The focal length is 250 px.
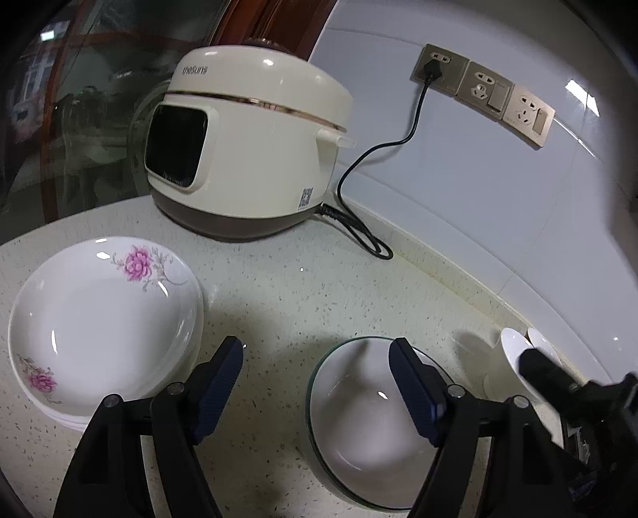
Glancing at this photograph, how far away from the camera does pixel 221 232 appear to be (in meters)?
0.242

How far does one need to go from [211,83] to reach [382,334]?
0.283 metres

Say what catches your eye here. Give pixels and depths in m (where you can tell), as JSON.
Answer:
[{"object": "cooker", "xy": [247, 144], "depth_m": 0.189}, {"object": "glass", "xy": [60, 120]}, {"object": "counter", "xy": [279, 295], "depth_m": 0.218}, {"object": "wall tiles", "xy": [459, 167], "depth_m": 0.313}]

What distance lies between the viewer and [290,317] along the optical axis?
0.202 metres

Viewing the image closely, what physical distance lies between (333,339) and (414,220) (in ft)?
0.907

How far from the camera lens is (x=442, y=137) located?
1.012ft

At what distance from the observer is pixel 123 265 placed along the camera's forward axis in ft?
0.464

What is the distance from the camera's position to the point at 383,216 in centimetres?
40.6

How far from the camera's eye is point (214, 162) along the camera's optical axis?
18.9cm

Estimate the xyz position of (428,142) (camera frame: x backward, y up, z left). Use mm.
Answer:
(-324, 211, -181)

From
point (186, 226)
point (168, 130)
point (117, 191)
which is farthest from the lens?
point (117, 191)

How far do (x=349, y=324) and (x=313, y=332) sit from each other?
0.040 meters

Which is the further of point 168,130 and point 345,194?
point 345,194

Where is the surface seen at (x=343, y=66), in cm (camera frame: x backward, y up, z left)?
(-33.8, 38.9, -5.2)

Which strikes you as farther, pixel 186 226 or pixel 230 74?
pixel 186 226

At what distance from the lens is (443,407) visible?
0.207ft

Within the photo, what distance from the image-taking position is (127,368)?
103mm

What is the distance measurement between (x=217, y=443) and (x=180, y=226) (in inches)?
8.84
